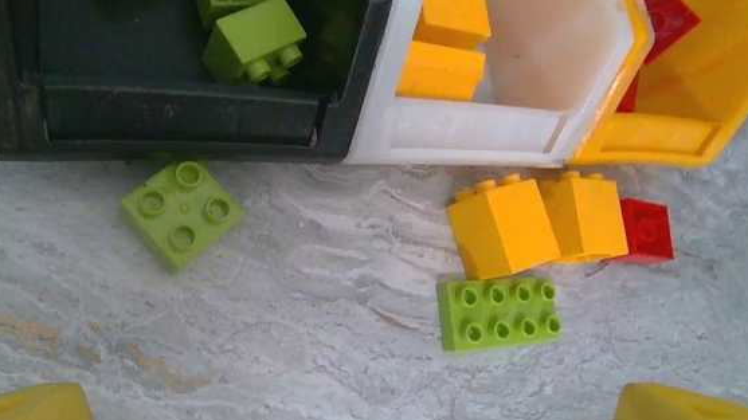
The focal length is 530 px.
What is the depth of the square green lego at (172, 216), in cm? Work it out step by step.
Real span ≈ 3.3 cm
Edge pixels: (144, 241), (214, 181)
Apparent span = sqrt((214 - 144)^2 + (241 - 181)^2) = 92 px
Distance from the camera = focal length * real span / apparent span = 530 * 3.3 / 92 = 19.0 cm
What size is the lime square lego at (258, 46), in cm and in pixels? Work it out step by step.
Real span ≈ 4.3 cm
Edge pixels: (207, 66), (304, 29)
Apparent span = sqrt((304 - 207)^2 + (66 - 29)^2) = 104 px
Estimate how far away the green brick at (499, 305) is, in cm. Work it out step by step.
Real span ≈ 3.1 cm
Edge pixels: (497, 280), (503, 346)
Apparent span = sqrt((503 - 497)^2 + (346 - 280)^2) = 66 px
Distance from the camera = focal length * real span / apparent span = 530 * 3.1 / 66 = 24.9 cm
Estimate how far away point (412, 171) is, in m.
0.258
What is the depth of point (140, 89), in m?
0.166
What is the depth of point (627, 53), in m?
0.228
